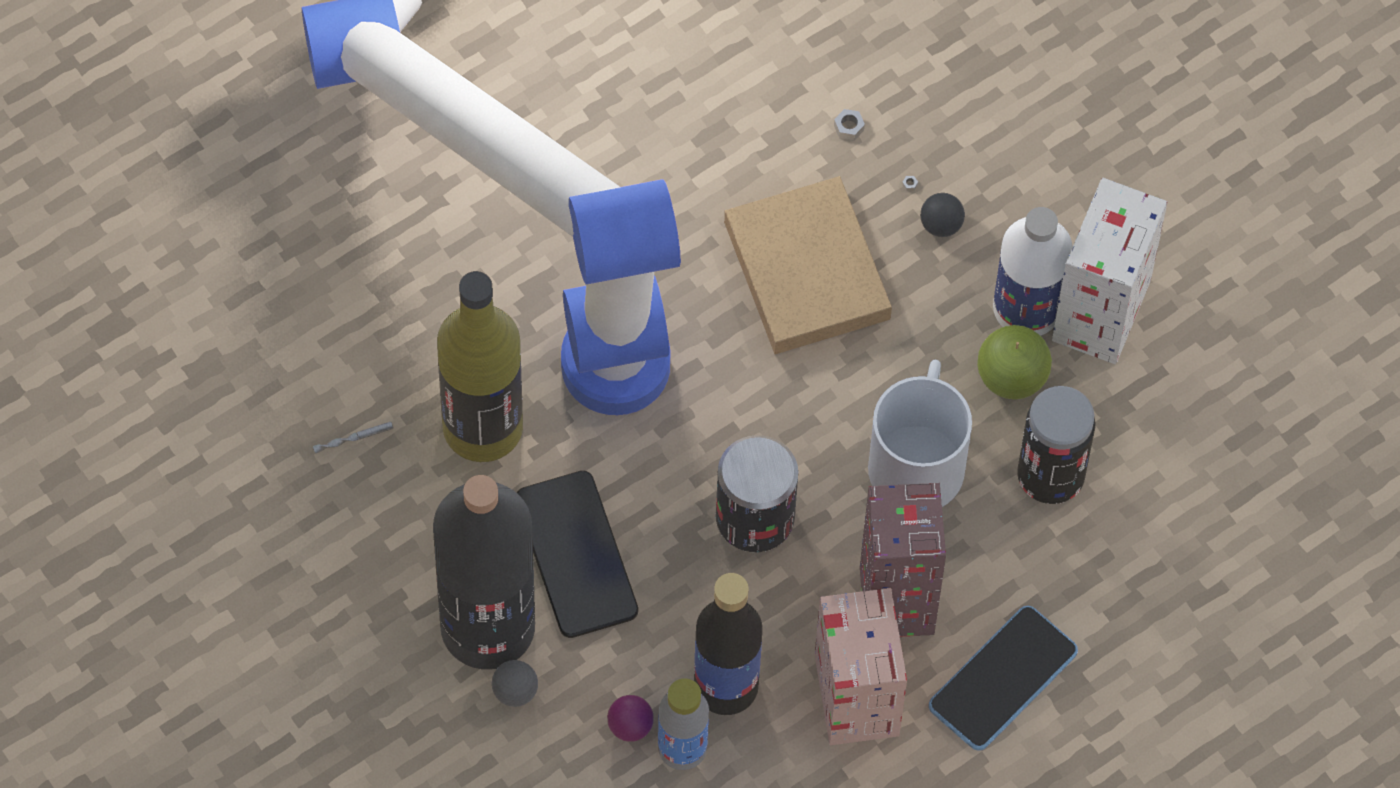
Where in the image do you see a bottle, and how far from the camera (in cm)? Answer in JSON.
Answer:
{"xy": [480, 375], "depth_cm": 485.4}

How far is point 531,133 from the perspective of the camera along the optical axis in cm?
483.7

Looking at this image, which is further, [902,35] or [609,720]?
[902,35]

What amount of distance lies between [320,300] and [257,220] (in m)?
0.105

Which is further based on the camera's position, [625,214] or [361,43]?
[361,43]

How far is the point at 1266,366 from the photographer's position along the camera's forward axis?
200.00 inches

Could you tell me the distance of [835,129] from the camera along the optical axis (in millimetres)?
5178

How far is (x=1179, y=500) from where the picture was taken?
5.021m

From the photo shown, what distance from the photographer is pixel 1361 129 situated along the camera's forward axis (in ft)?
17.020

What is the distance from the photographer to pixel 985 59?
205.24 inches

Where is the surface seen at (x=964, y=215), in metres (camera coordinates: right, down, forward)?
(0.253, -0.170, 5.113)

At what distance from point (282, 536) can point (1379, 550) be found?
102.4cm

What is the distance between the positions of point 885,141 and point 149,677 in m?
0.886

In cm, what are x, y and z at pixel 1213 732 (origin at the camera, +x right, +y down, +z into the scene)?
(47.2, 31.1, 492.4)

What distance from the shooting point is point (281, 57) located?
5202 mm

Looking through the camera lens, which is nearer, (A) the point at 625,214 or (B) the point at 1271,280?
(A) the point at 625,214

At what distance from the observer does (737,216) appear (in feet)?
16.753

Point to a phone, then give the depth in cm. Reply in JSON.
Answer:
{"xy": [1003, 678], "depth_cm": 493.4}

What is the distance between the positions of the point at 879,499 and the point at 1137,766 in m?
0.358
